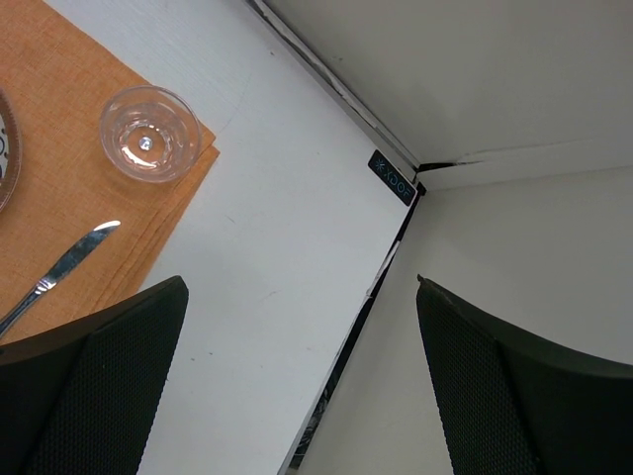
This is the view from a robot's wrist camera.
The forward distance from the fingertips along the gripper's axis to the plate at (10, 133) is 0.20 m.
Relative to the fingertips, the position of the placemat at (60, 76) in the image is higher.
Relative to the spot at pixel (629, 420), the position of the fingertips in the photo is higher.
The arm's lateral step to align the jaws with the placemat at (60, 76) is 0.24 m left.
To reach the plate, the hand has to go left.
